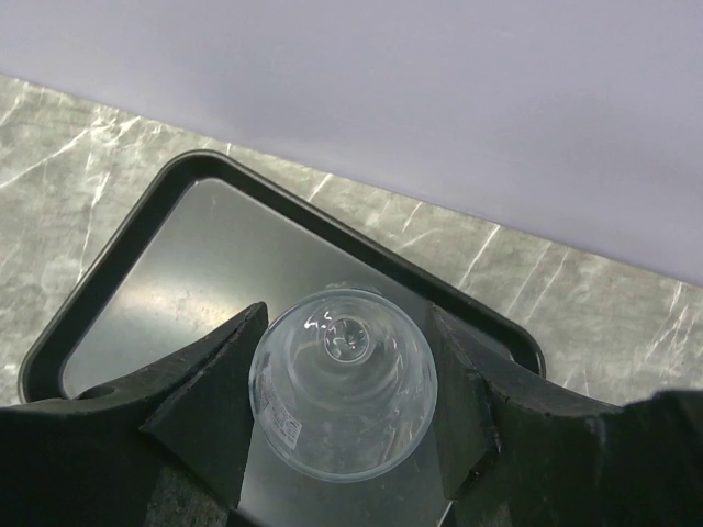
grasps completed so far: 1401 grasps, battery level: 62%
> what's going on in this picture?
a black gripper is holding a clear glass or cup over a dark tray on a grey marble-look surface, with a pale purple-grey panel behind.
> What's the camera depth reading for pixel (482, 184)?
That's 0.316 m.
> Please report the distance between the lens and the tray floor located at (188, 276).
The depth is 0.351 m.
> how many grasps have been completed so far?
1401 grasps
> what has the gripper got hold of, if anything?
a clear glass or cup
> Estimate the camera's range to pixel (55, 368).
Its depth is about 0.331 m.
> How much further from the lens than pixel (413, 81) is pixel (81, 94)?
Roughly 0.145 m farther from the camera.
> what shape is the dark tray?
rectangular with rounded corners
